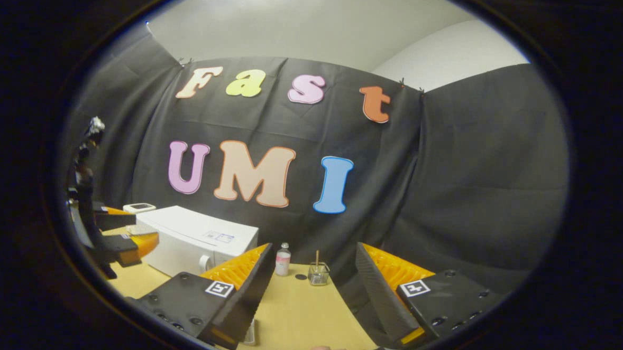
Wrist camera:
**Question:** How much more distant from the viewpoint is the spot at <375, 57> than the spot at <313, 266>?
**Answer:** That's about 62.5 cm.

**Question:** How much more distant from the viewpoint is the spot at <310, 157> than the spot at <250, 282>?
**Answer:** That's about 63.6 cm.

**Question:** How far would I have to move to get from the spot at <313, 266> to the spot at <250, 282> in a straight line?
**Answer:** It's about 64.9 cm.

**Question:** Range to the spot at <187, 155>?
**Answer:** The camera is 63.8 cm from the spot at <187, 155>.

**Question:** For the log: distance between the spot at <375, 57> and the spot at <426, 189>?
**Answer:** approx 158.9 cm

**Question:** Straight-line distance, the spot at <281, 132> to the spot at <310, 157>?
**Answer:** It's about 17.2 cm.

